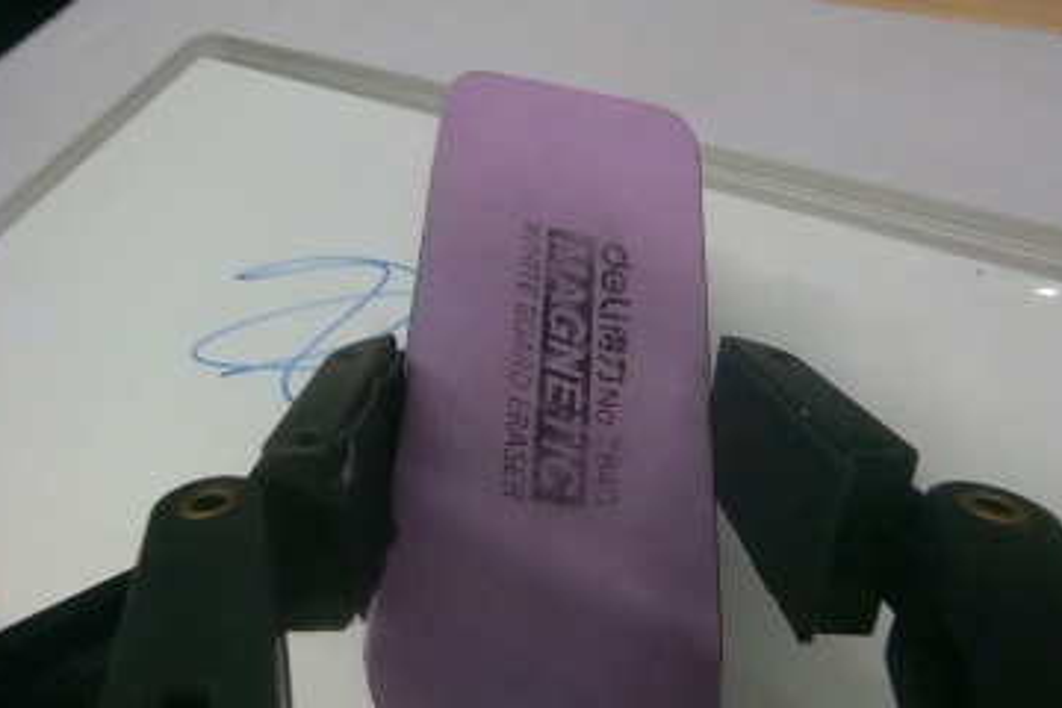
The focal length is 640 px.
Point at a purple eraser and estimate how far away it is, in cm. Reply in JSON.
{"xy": [547, 603], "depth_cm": 8.3}
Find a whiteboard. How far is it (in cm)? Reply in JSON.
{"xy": [89, 370], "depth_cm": 23.5}
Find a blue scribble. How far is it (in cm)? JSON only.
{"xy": [376, 278], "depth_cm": 22.7}
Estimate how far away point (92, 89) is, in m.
0.361
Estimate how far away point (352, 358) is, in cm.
9.2
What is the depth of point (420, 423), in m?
0.090
